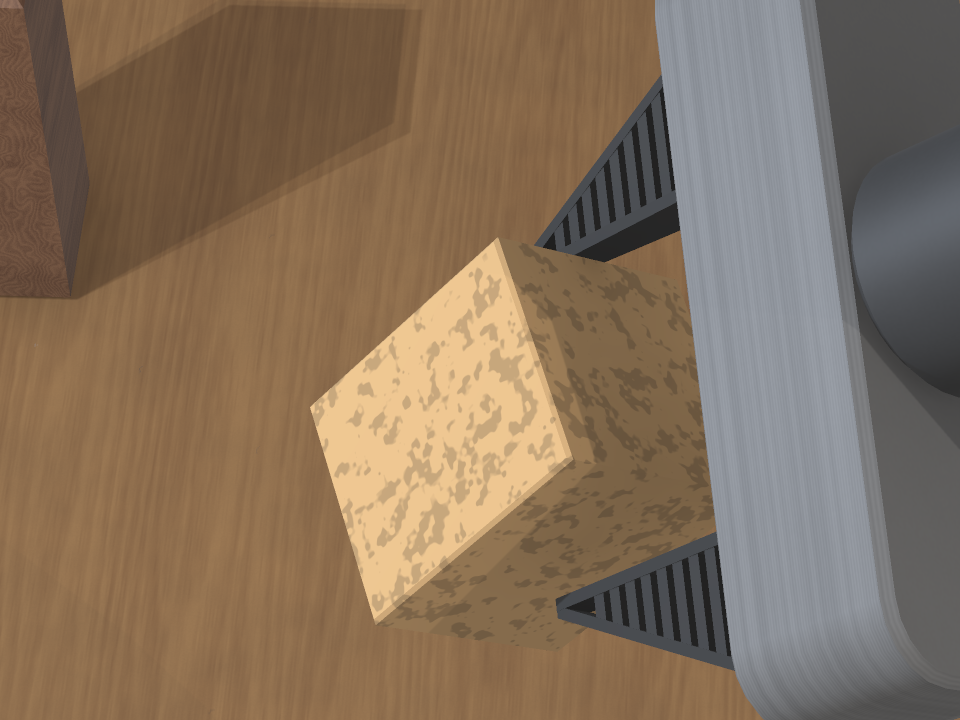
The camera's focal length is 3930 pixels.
Prompt: is the box seen at column 519, row 444 closer than 2 m to the camera
A. No
B. Yes
Response: B

Prompt: From the camera, how far is the spot at pixel column 439, row 435?
A. 0.767 m
B. 1.622 m
C. 1.115 m
Response: A

Prompt: Distance from the spot at pixel column 757, row 299 to the box seen at column 519, row 444?
A. 0.063 m
B. 0.039 m
Response: A

Prompt: How much distance separates the camera from the spot at pixel column 757, row 299?
A. 0.712 m
B. 0.359 m
Response: A

Prompt: Depth-wise, the spot at pixel column 600, row 116 or the spot at pixel column 936, row 361: which comes first?
A. the spot at pixel column 600, row 116
B. the spot at pixel column 936, row 361
Response: B

Prompt: Report the depth value at the spot at pixel column 913, row 150.
A. 0.699 m
B. 1.391 m
Response: A

Prompt: What's the extra depth of the spot at pixel column 98, row 693 beyond the spot at pixel column 953, row 374?
A. 0.731 m
B. 0.462 m
C. 1.158 m
Response: C

